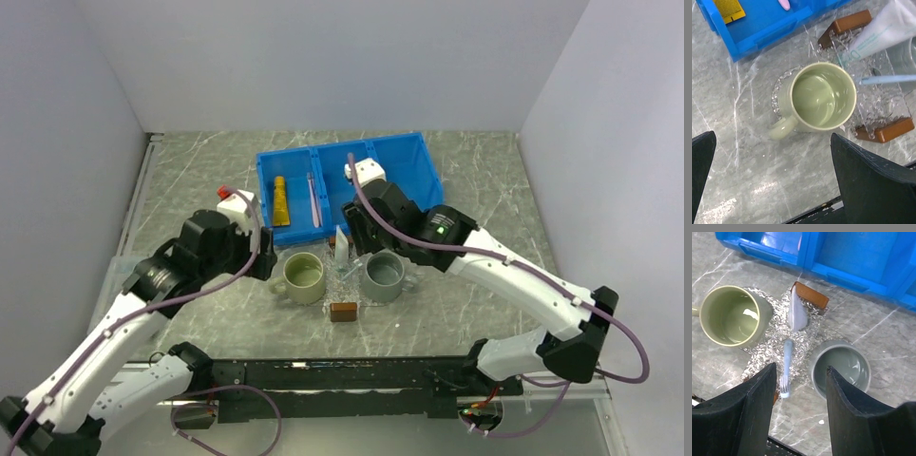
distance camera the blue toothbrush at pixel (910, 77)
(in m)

roughly 0.271 m

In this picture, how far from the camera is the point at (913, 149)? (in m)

roughly 0.404 m

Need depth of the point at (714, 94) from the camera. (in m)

roughly 0.320 m

